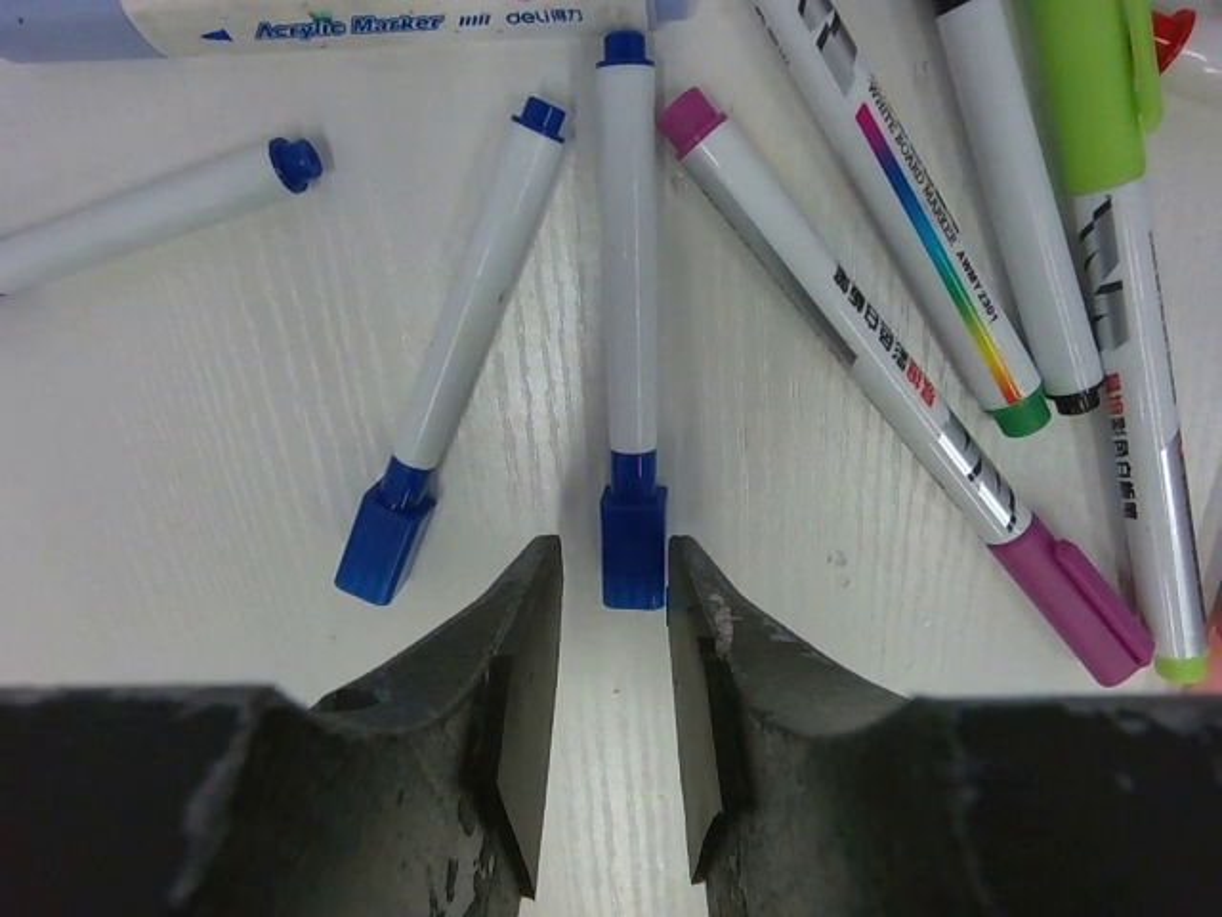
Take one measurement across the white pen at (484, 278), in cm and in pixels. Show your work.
Actual span ≈ 10.2 cm
Endpoints: (362, 597), (550, 106)
Span in the image = √((550 - 362)² + (597 - 106)²) = 526 px
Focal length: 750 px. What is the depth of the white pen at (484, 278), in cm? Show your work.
Distance = focal length × actual span / span in the image = 750 × 10.2 / 526 = 14.5 cm
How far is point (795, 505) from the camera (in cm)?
15.0
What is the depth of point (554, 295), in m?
0.140
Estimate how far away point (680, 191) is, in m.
0.132
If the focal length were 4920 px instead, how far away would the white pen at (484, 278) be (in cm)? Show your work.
Distance = focal length × actual span / span in the image = 4920 × 10.2 / 526 = 95.4 cm
